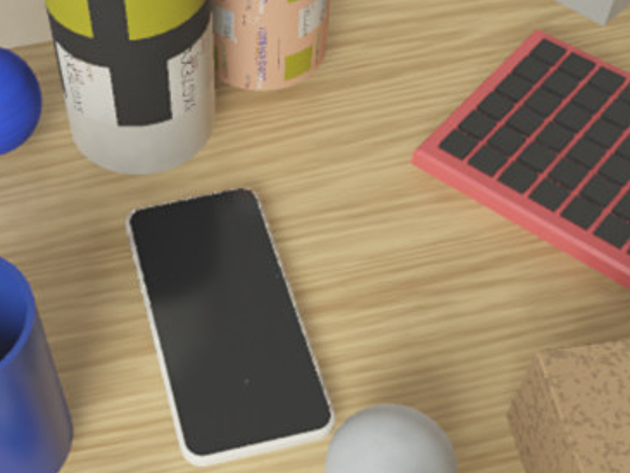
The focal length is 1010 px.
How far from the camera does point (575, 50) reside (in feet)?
2.086

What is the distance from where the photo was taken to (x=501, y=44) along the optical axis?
2.158 feet

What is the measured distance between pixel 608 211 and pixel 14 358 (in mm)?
332

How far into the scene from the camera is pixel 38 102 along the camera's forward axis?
1.846 feet

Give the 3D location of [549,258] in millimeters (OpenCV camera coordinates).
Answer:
(123, 12, 559)

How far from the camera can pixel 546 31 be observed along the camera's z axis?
2.185 ft

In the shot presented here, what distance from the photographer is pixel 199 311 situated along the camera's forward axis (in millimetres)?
516

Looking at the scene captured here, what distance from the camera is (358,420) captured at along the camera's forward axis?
1.445 ft

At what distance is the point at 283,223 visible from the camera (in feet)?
1.849

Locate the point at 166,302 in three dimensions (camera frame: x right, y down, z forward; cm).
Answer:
(-7.7, 3.4, 51.8)

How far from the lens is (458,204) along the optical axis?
1.897 ft

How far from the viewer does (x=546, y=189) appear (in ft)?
1.856

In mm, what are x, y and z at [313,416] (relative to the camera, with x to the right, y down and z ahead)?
(-1, 86, 484)
